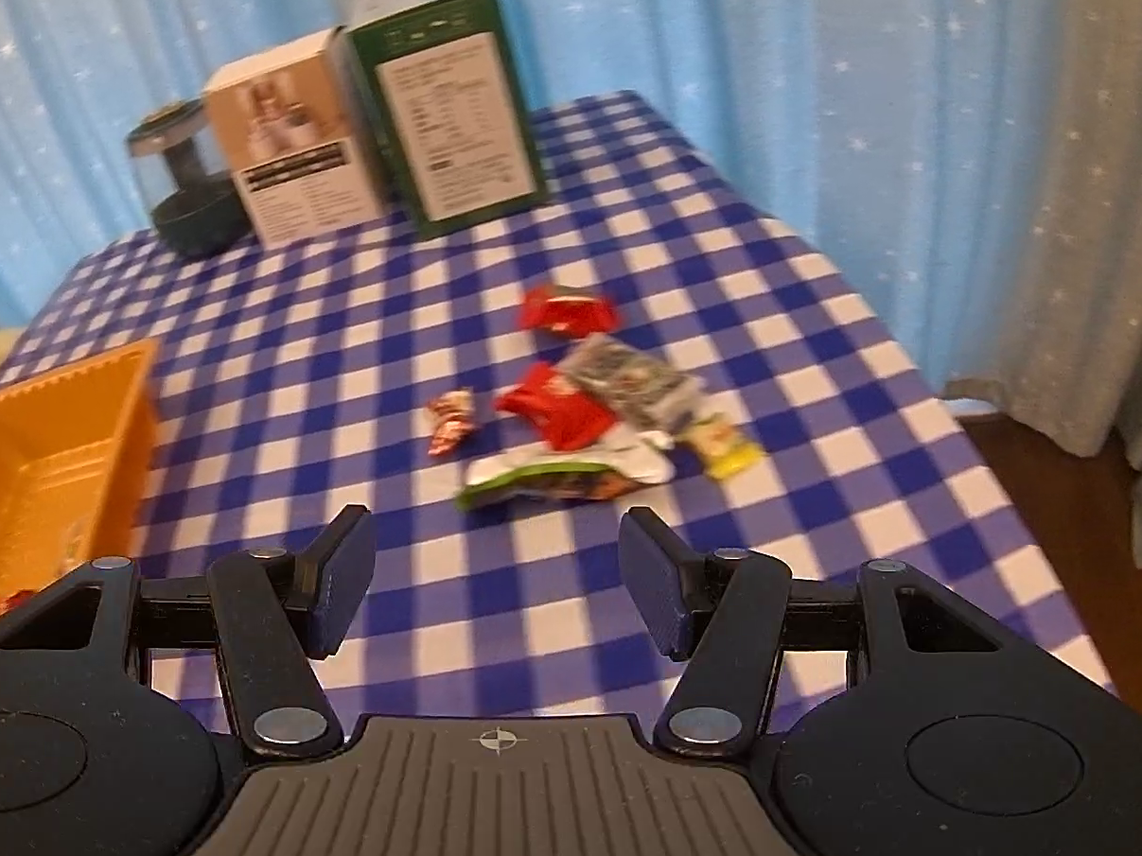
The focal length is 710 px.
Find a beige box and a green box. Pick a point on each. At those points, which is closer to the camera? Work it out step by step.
Beige box: at (286, 117), depth: about 63.4 cm
Green box: at (428, 41), depth: about 53.0 cm
Comparison: 53.0 < 63.4
Closer: green box
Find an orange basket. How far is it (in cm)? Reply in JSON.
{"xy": [38, 484], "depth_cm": 50.2}
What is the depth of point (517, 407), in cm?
41.8
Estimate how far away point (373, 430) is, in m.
0.46
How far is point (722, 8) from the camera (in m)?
0.79
